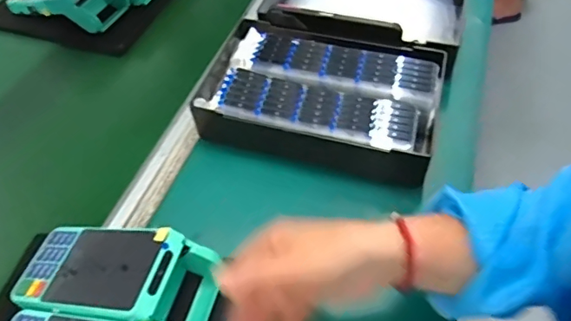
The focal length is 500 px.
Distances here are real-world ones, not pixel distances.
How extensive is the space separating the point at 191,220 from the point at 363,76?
0.237m

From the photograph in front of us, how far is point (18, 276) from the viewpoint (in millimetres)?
460

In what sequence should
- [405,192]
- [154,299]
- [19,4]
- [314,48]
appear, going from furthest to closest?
1. [19,4]
2. [314,48]
3. [405,192]
4. [154,299]

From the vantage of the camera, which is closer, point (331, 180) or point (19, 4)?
point (331, 180)

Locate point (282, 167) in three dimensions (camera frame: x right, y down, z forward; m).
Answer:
(-0.003, 0.007, 0.533)

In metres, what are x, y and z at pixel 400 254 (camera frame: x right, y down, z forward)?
(0.080, 0.064, 0.351)

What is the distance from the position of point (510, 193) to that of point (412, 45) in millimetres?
245

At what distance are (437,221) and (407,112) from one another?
174 millimetres

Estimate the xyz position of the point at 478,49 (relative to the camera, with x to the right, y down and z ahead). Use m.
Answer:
(0.278, -0.161, 0.694)

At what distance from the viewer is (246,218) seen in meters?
0.525

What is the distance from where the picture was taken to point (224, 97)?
514 mm

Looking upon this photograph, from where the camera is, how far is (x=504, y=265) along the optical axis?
1.145 ft

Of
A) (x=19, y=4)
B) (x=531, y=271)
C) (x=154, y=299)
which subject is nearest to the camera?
(x=531, y=271)

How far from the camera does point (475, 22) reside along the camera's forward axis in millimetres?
689

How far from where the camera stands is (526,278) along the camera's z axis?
35.3 centimetres

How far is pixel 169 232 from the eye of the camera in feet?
1.382

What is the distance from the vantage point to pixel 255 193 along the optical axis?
1.731ft

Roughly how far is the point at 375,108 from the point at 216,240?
0.214 m

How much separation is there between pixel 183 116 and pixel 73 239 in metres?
0.190

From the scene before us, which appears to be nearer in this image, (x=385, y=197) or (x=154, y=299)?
(x=154, y=299)

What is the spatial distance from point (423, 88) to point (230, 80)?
20.6 cm

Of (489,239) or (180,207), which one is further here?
(180,207)

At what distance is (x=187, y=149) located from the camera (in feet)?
1.859
